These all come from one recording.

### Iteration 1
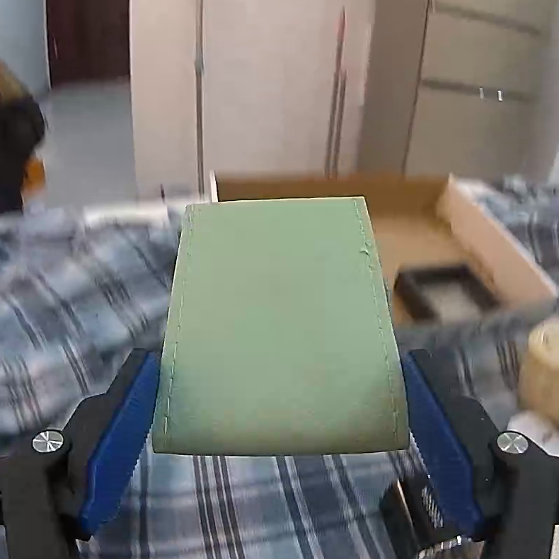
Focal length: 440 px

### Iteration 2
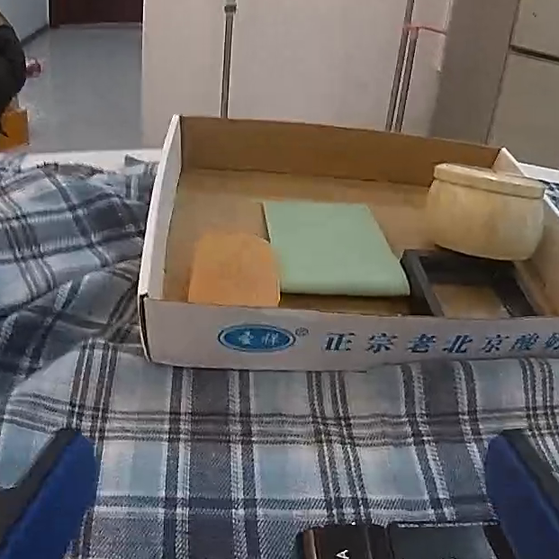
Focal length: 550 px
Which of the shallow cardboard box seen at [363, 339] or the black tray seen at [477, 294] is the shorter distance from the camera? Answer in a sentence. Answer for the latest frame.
Comparing the shallow cardboard box seen at [363, 339] and the black tray seen at [477, 294], the smaller distance from the camera belongs to the shallow cardboard box.
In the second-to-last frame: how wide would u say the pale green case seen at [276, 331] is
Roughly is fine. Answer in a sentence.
Width-wise, the pale green case seen at [276, 331] comes in at 0.07 m.
